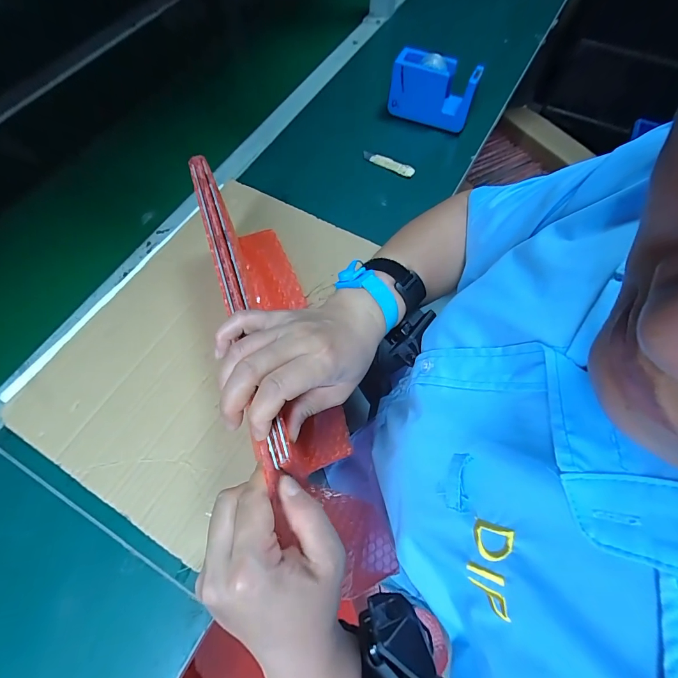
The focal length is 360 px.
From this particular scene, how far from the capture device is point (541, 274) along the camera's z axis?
26.2cm

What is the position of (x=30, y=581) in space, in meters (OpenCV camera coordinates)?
(-0.289, 0.227, 0.336)

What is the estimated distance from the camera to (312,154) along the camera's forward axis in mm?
567

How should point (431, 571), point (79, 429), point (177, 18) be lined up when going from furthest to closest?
1. point (177, 18)
2. point (79, 429)
3. point (431, 571)

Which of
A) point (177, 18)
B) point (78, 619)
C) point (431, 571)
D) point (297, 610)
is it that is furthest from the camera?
point (177, 18)

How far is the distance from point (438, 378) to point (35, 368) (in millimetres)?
441

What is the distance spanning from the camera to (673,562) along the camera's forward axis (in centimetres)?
13.4

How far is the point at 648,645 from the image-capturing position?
5.25 inches

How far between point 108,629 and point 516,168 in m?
1.612

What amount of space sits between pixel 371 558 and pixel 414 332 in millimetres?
229

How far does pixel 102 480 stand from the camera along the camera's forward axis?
1.179 feet

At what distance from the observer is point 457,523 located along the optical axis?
0.208m

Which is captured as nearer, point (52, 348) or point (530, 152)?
point (52, 348)

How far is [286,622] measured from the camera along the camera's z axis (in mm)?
206

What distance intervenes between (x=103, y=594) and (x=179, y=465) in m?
0.123

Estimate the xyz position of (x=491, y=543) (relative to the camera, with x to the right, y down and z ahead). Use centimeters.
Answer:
(8.1, 10.9, 19.1)

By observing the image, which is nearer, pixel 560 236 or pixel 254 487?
pixel 254 487

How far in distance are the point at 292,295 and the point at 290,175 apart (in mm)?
228

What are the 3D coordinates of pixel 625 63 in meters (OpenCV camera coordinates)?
(0.991, -0.952, 1.238)

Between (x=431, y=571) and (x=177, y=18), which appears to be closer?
(x=431, y=571)

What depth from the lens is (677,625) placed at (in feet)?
0.427

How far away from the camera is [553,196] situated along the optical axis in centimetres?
30.1

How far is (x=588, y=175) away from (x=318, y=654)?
381 mm
